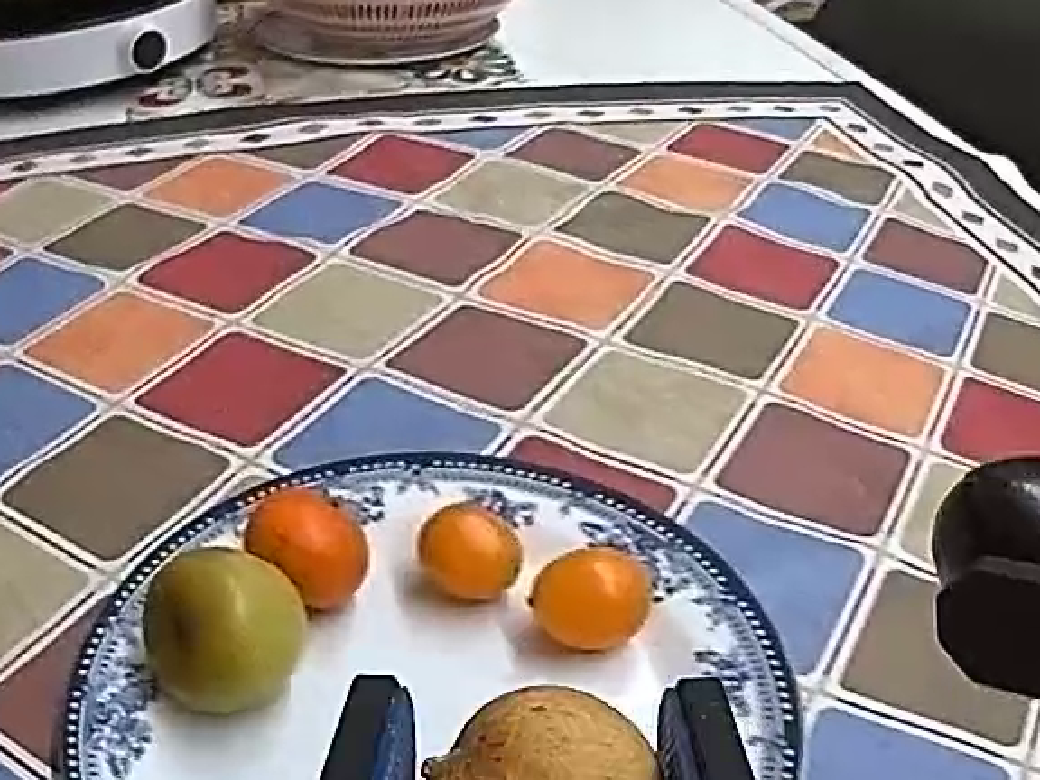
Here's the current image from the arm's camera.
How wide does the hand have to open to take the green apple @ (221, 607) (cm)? 4.7 centimeters.
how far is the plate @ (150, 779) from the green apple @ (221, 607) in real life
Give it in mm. 54 millimeters.
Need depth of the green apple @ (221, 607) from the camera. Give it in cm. 29.7 centimeters.
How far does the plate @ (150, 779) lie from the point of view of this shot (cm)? 28.8 centimeters.
